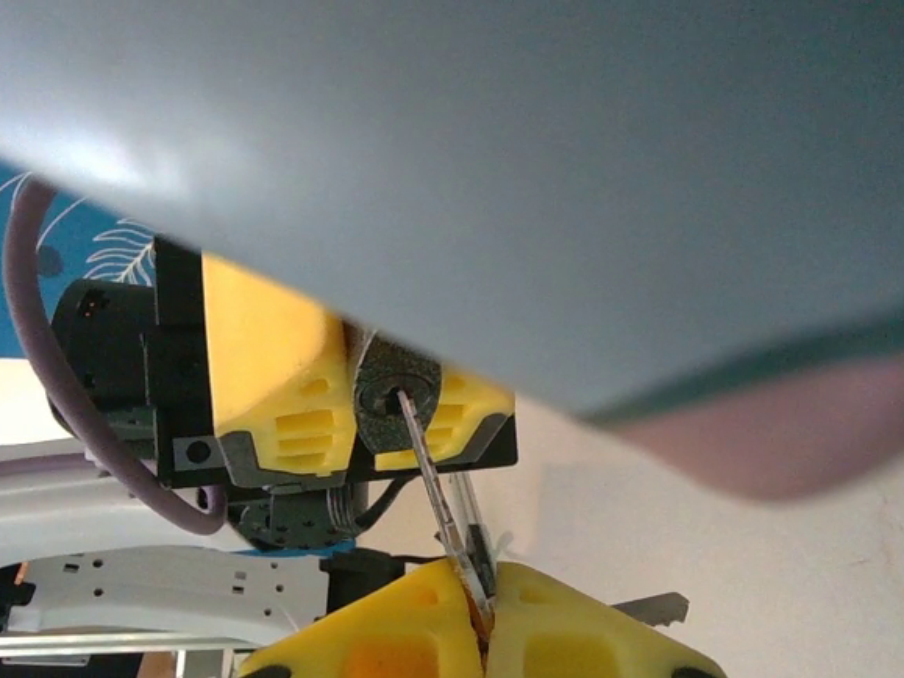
(1) The padlock at [395, 391] closer than 5.4 cm to the fingertips? Answer yes or no.
Solution: Yes
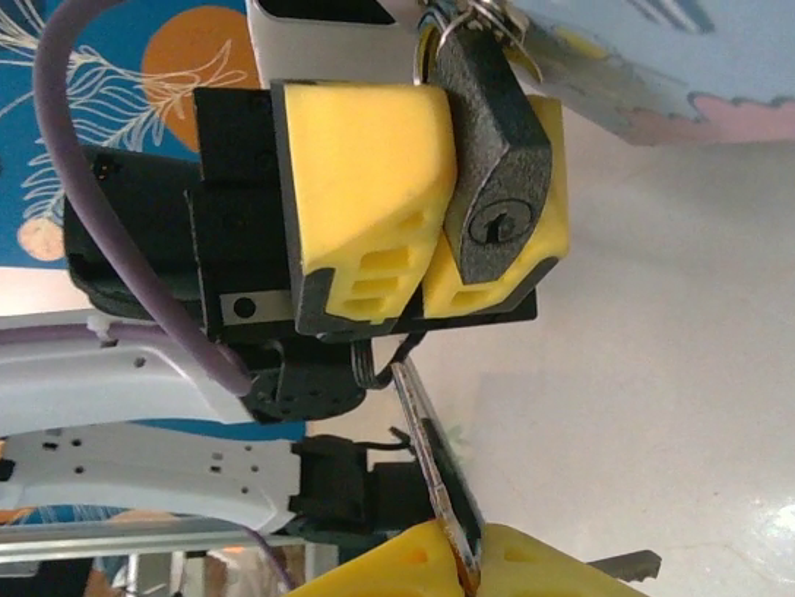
(2) The padlock at [494, 147] closer than 12 cm to the fingertips? Answer yes or no.
Solution: Yes
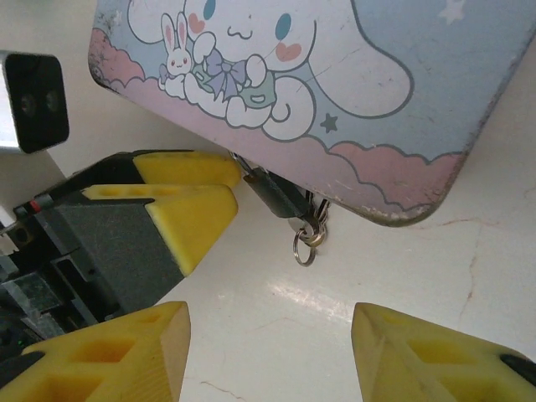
(3) The padlock at [272, 193] closer than 10 cm to the fingertips? Answer yes or no.
Solution: Yes
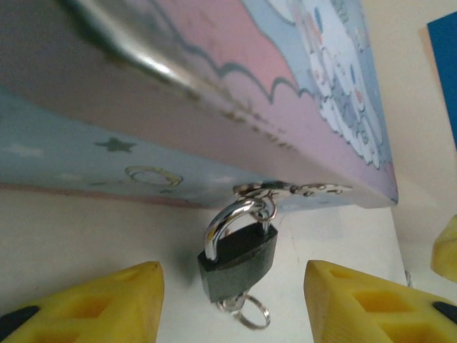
(4) The pale blue cartoon tin at [214, 78] closer than 4 cm to the fingertips? Answer yes or no.
Solution: No
